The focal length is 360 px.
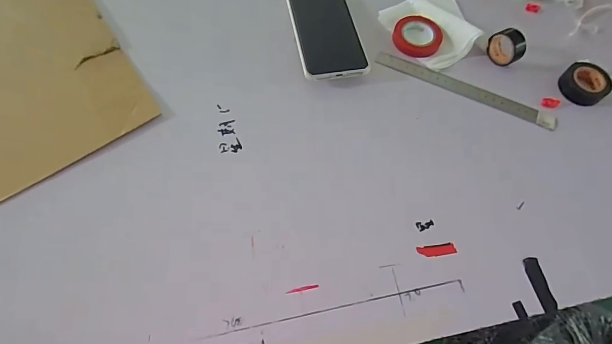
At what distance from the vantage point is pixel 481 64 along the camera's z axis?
0.46 meters

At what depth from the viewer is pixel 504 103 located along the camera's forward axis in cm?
43.4

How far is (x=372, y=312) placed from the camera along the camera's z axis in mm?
334

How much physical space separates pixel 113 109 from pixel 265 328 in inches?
11.60

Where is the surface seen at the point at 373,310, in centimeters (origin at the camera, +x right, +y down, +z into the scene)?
(6.1, 12.7, 33.5)

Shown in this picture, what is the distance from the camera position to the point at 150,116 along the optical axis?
41.0cm

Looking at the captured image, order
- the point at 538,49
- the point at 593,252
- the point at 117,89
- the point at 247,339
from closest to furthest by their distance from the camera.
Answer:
the point at 247,339
the point at 117,89
the point at 538,49
the point at 593,252

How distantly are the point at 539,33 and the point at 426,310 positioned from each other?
1.305 ft

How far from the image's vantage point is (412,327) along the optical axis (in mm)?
329

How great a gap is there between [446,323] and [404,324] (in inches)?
1.46

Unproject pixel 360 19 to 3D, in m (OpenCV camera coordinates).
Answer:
(0.071, -0.202, 0.481)

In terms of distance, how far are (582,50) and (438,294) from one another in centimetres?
39.5

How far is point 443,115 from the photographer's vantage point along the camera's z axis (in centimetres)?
42.5

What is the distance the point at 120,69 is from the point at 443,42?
0.40 meters

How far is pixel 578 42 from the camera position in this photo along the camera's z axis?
47.9 centimetres

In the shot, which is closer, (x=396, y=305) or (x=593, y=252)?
(x=396, y=305)

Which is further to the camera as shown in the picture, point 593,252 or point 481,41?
point 593,252

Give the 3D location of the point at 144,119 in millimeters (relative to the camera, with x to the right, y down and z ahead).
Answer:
(-180, -59, 408)

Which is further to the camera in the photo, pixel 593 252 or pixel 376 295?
pixel 593 252

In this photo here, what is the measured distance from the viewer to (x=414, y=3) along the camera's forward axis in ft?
1.63

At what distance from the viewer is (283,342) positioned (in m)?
0.32

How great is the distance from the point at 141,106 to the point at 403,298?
0.34 meters

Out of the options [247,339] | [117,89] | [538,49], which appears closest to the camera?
[247,339]
